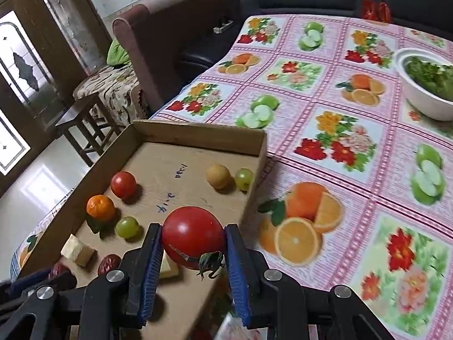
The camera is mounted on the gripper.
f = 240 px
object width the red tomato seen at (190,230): 29 mm
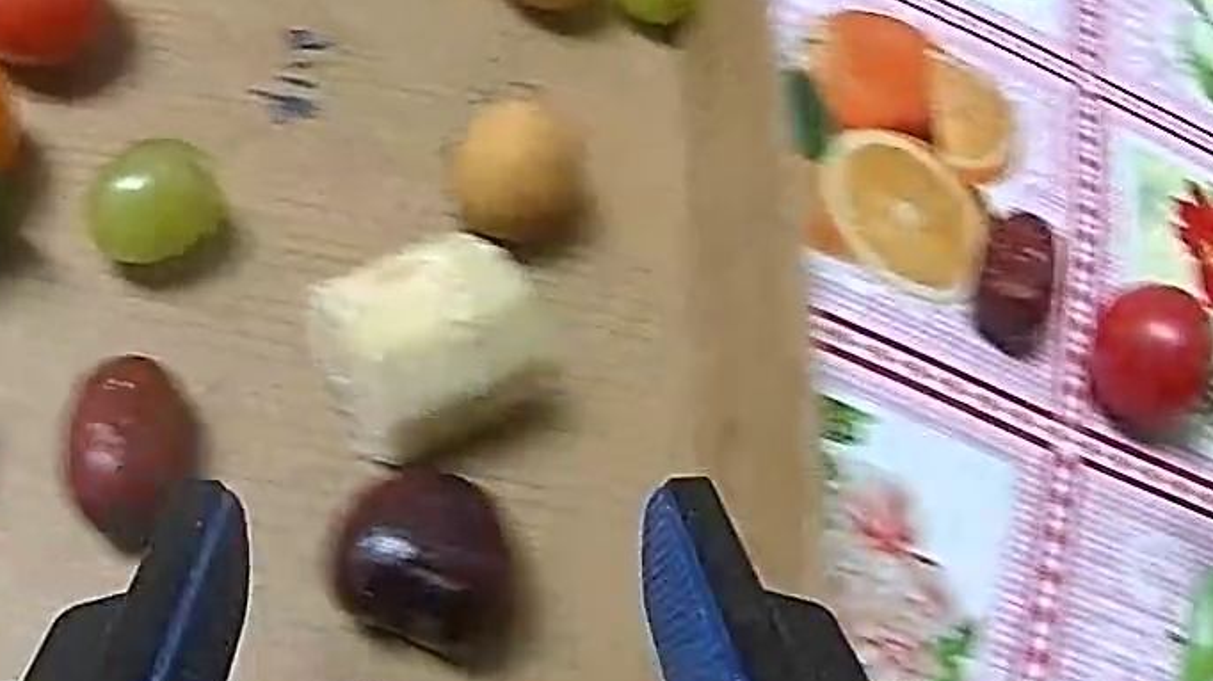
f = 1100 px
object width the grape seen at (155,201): 26 mm
